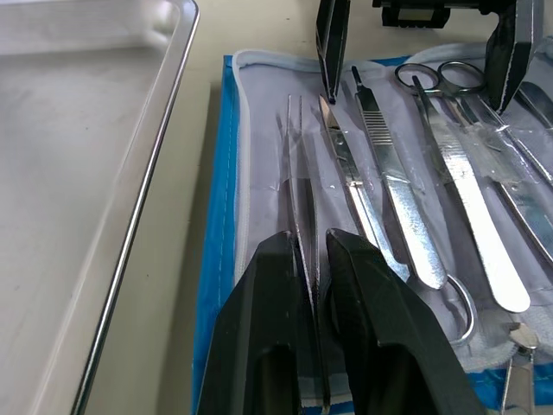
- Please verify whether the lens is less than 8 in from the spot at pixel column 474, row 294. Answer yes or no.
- Yes.
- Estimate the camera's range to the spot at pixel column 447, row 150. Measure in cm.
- 12.8 cm.
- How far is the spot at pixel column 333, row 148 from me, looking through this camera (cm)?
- 13.2 cm.
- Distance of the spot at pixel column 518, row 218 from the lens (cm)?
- 11.1 cm.
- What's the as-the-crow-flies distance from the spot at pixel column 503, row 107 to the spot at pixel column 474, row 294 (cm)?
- 9.6 cm.
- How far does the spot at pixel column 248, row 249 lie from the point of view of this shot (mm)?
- 105 mm.
